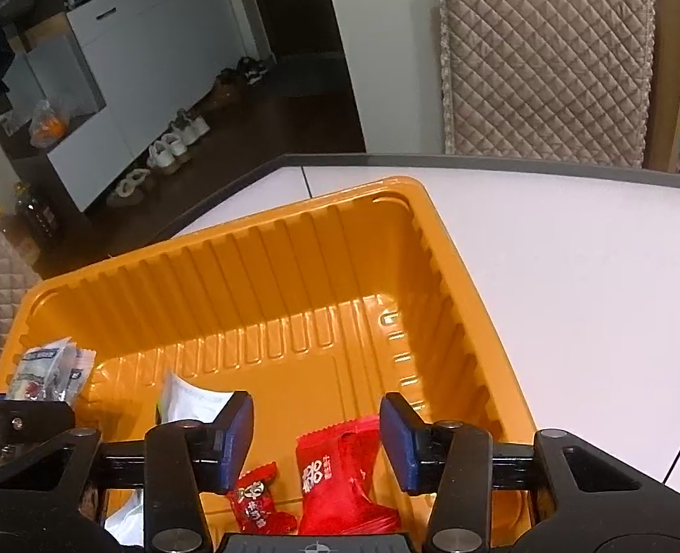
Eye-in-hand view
farther from viewpoint point (163, 12) vs point (462, 368) = point (163, 12)
point (11, 486) camera range = 2.4 inches
range to point (337, 504) = 7.3 inches
shallower of point (587, 347) and point (318, 457) = point (318, 457)
camera depth of point (95, 271) = 10.9 inches
direct distance point (11, 486)–point (587, 347) = 10.7 inches
range point (462, 368) to point (163, 12) = 99.9 inches
